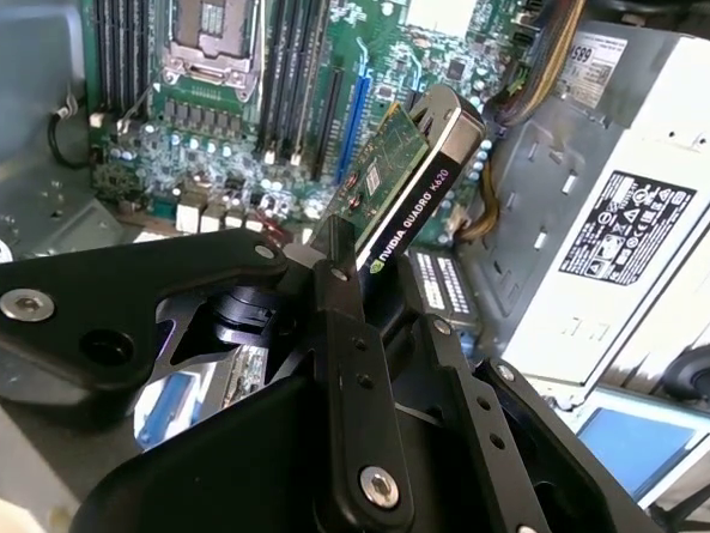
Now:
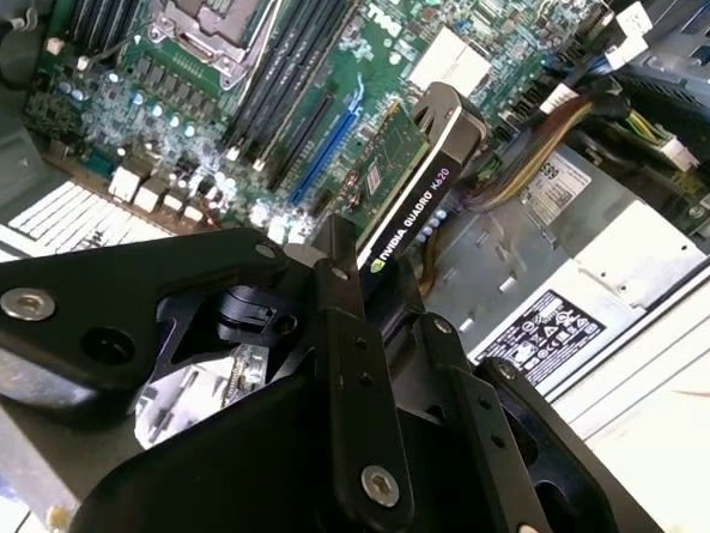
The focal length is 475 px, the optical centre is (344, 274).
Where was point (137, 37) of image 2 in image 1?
[156, 86]
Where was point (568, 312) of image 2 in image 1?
[644, 188]
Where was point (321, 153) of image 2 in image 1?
[349, 128]
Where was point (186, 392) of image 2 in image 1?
hidden
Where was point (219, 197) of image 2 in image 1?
[272, 203]
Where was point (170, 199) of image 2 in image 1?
[230, 219]
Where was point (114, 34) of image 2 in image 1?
[138, 90]
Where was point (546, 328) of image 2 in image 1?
[626, 214]
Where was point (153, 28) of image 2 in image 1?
[167, 71]
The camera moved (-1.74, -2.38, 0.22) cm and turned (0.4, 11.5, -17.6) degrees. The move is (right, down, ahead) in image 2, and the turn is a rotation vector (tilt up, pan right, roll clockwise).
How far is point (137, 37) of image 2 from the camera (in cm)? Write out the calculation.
Match in image 1: (156, 86)
Lens distortion: small
Without the rotation = (156, 86) rotated by (-0.4, -11.5, 17.6) degrees = (112, 5)
Shift in y = 5 - 37 = -32 px
Pixels from centre = 5 - 274 = -269 px
Depth = (focal length * move down - pixels from centre * move ahead) / shift = (475 * (-2.38) - (-269) * 0.22) / (-32) = (-1130.5 - (-59.18)) / (-32) = -1071.32 / (-32) = 33.5 cm
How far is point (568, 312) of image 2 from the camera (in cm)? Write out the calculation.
Match in image 1: (644, 188)
Lens distortion: small
Without the rotation = (644, 188) rotated by (-0.4, -11.5, 17.6) degrees = (535, 271)
Shift in y = 271 - 312 = -41 px
Pixels from centre = 271 - 274 = -3 px
Depth = (focal length * move down - pixels from centre * move ahead) / shift = (475 * (-2.38) - (-3) * 0.22) / (-41) = (-1130.5 - (-0.66)) / (-41) = -1129.84 / (-41) = 27.6 cm
